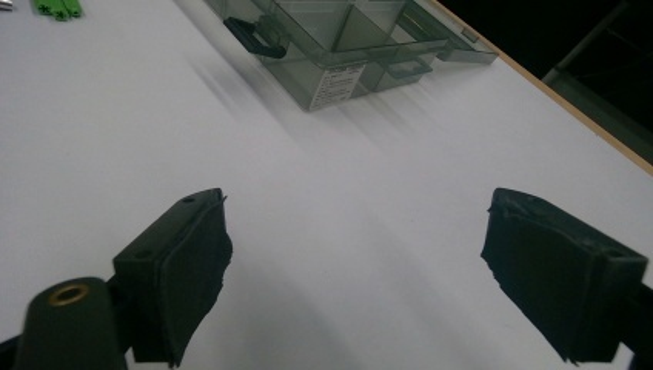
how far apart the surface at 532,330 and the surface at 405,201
I'd say 87 mm.

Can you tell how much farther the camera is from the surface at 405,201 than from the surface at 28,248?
Roughly 77 mm farther from the camera.

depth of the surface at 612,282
I'd say 61 mm.

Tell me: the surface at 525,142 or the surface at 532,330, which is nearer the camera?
I'd say the surface at 532,330.

